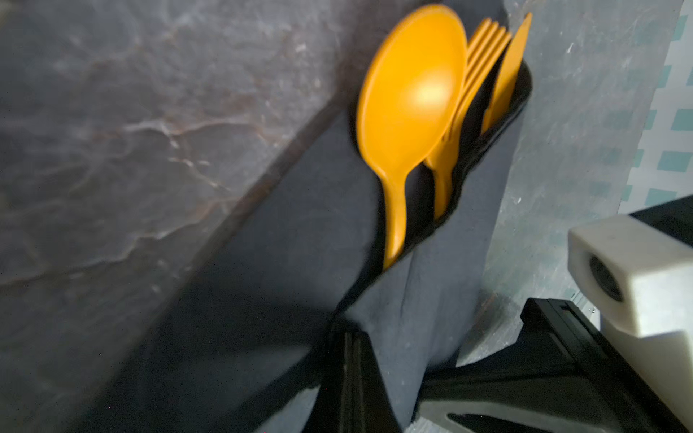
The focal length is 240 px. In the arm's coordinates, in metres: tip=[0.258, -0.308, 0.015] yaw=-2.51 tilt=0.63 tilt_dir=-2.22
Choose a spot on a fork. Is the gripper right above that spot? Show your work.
Fork: at (484, 49)
Spot straight below the gripper: (340, 339)
Error right in the picture ≈ 0.057 m
Error up in the picture ≈ 0.103 m
Picture right, in the arm's axes = (cos(yaw), sin(yaw)) = (cos(-2.51), sin(-2.51)) = (-0.807, -0.590)
Picture up, in the arm's axes = (-sin(yaw), cos(yaw)) = (0.590, -0.807)
Move = error right · picture right + error up · picture up = 0.057 · (-0.807, -0.590) + 0.103 · (0.590, -0.807) = (0.015, -0.117) m
Target = tip + move = (0.258, -0.308) + (0.015, -0.117) = (0.273, -0.425) m
Length of the move = √(0.015² + (-0.117)²) = 0.118 m
Lined up (within 0.02 m)? 0.118 ≥ 0.02, so no
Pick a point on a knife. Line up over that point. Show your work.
Knife: at (511, 64)
Spot straight below the gripper: (340, 339)
Error right in the picture ≈ 0.076 m
Error up in the picture ≈ 0.101 m
Picture right, in the arm's axes = (cos(yaw), sin(yaw)) = (cos(-2.51), sin(-2.51)) = (-0.807, -0.590)
Picture up, in the arm's axes = (-sin(yaw), cos(yaw)) = (0.590, -0.807)
Move = error right · picture right + error up · picture up = 0.076 · (-0.807, -0.590) + 0.101 · (0.590, -0.807) = (-0.002, -0.126) m
Target = tip + move = (0.258, -0.308) + (-0.002, -0.126) = (0.256, -0.434) m
Length of the move = √((-0.002)² + (-0.126)²) = 0.126 m
Lined up before the move (within 0.02 m)? 0.126 ≥ 0.02, so no
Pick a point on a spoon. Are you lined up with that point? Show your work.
Spoon: at (408, 98)
Spot straight below the gripper: (340, 339)
Error right in the picture ≈ 0.016 m
Error up in the picture ≈ 0.085 m
Picture right, in the arm's axes = (cos(yaw), sin(yaw)) = (cos(-2.51), sin(-2.51)) = (-0.807, -0.590)
Picture up, in the arm's axes = (-sin(yaw), cos(yaw)) = (0.590, -0.807)
Move = error right · picture right + error up · picture up = 0.016 · (-0.807, -0.590) + 0.085 · (0.590, -0.807) = (0.037, -0.078) m
Target = tip + move = (0.258, -0.308) + (0.037, -0.078) = (0.295, -0.386) m
Length of the move = √(0.037² + (-0.078)²) = 0.086 m
Lined up (within 0.02 m)? 0.086 ≥ 0.02, so no
